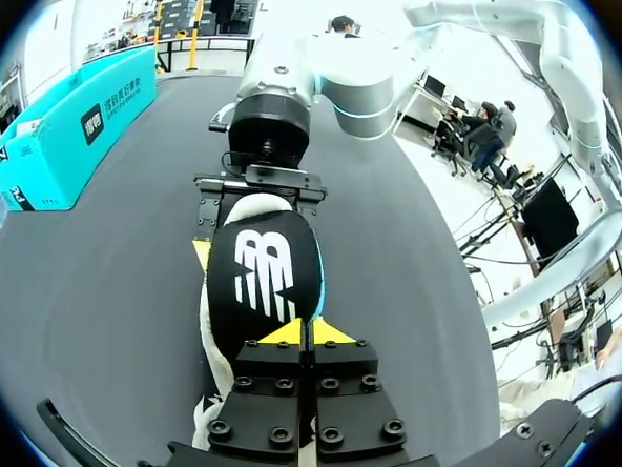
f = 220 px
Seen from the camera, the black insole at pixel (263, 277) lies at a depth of 0.107 m.
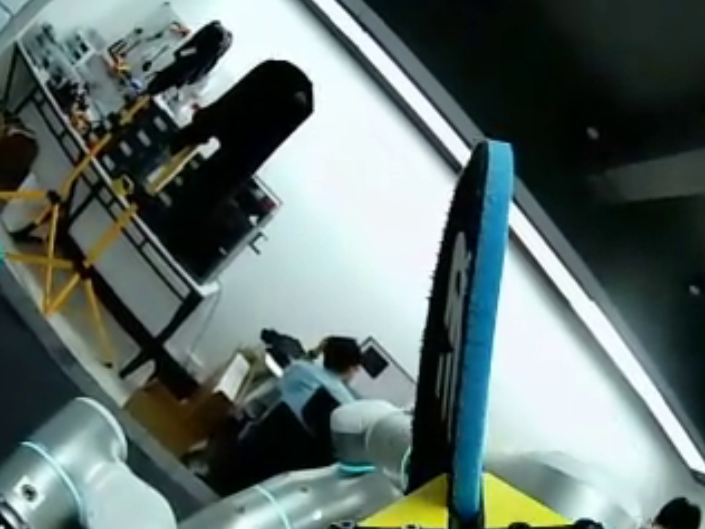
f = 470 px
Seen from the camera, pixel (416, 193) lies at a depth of 3.263 m.
